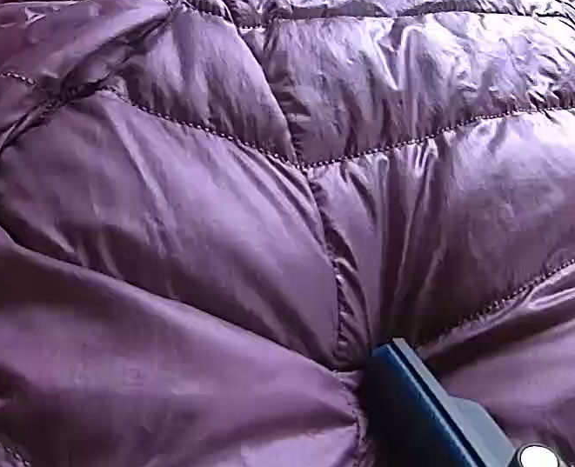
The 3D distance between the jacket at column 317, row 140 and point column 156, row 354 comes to 0.069m.
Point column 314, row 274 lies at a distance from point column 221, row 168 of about 0.032m.
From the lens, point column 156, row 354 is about 0.094m away.
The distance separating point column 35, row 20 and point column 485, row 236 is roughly 0.138m.
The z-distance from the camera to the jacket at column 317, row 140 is 0.135m.
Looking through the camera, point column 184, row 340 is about 0.096m away.
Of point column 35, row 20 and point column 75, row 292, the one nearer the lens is point column 75, row 292.
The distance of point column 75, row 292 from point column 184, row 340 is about 0.023m.
